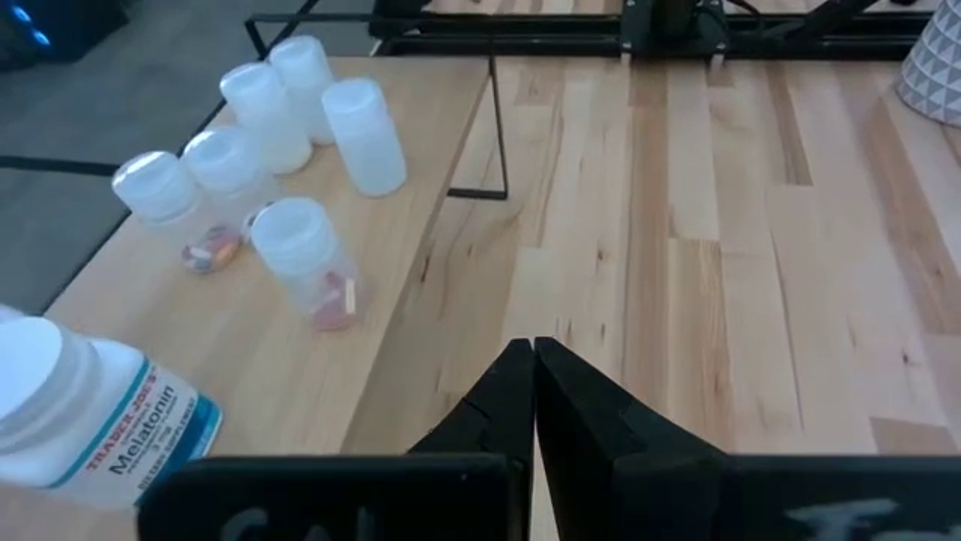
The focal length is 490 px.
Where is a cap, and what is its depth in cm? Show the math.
Pixel: (155, 188)
Opposite edges: (128, 205), (183, 168)
Size in the image = √((183 - 128)² + (205 - 168)²) = 66 px
Physical size ≈ 3.2 cm
Depth = focal length · physical size / size in the image = 490 · 3.2 / 66 = 23.8 cm
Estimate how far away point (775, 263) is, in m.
0.411
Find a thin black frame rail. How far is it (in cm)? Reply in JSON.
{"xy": [482, 194], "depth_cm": 49.6}
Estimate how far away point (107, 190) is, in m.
1.930
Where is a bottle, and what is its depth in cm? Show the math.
Pixel: (108, 421)
Opposite edges: (76, 501), (118, 343)
Size in the image = √((118 - 76)² + (501 - 343)²) = 163 px
Physical size ≈ 6.0 cm
Depth = focal length · physical size / size in the image = 490 · 6.0 / 163 = 18.0 cm
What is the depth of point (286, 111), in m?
0.297
